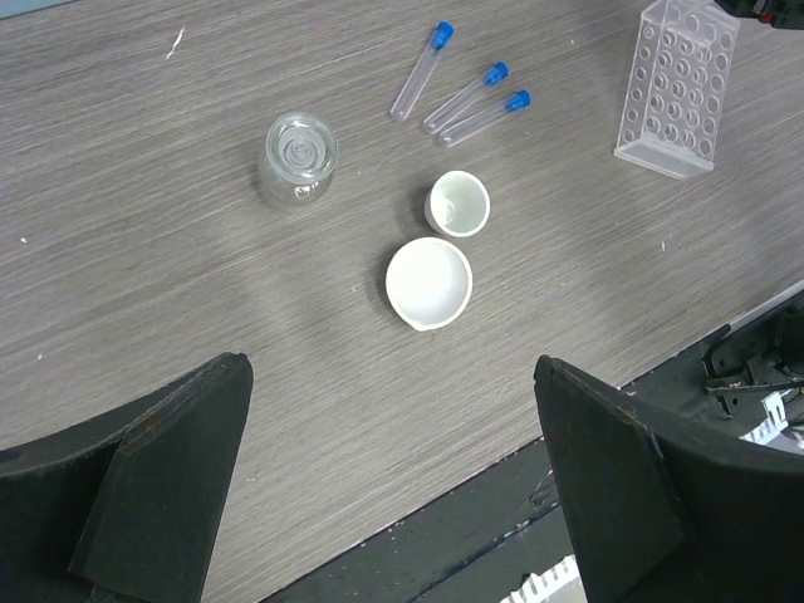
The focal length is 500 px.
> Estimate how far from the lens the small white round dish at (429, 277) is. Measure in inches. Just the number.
14.3
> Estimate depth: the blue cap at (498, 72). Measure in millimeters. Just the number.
378
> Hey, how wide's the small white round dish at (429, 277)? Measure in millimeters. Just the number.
65
